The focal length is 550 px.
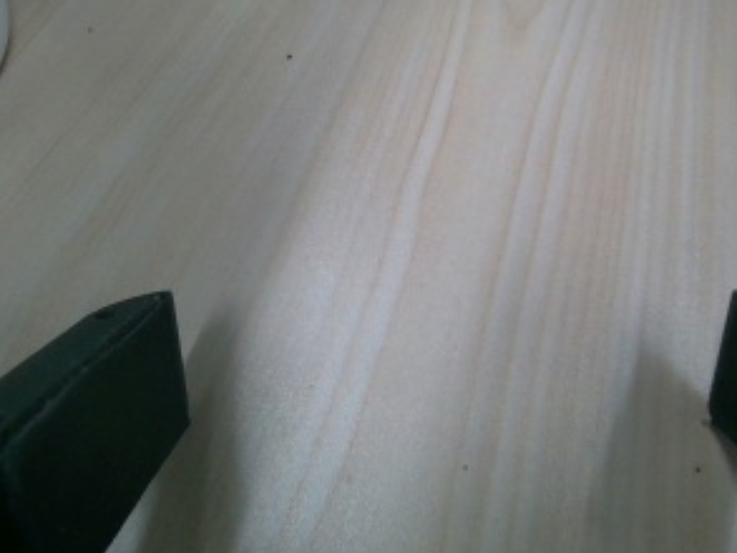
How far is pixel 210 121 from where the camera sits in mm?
129

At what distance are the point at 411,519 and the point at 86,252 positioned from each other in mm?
82

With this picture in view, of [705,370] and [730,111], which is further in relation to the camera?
[730,111]

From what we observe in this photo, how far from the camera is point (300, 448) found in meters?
0.095

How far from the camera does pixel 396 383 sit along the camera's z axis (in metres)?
0.099

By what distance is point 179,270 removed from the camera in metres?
0.111

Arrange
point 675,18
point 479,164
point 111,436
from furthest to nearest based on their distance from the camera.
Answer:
point 675,18 → point 479,164 → point 111,436

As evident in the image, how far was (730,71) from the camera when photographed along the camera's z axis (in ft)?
0.437

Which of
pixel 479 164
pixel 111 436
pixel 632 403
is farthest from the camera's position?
pixel 479 164

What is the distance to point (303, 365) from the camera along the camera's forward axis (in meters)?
0.101

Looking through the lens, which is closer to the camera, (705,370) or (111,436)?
(111,436)

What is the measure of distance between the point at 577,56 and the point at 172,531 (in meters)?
0.137

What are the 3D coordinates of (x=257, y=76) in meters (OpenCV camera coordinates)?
(-0.027, -0.049, 0.135)

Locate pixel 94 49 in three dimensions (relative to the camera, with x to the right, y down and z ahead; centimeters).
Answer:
(-6.9, -5.8, 14.1)

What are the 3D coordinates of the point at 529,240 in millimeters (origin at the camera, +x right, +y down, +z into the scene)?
(34, -8, 112)

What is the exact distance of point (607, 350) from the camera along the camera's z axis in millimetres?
101

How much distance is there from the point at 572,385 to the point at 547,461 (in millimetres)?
15

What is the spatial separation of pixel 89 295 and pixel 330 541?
66 millimetres

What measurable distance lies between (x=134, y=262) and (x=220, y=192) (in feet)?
0.075

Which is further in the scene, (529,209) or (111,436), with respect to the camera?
(529,209)

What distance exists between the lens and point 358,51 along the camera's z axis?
0.138m

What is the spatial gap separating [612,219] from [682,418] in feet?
0.139

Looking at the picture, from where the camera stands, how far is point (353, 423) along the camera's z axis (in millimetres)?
96
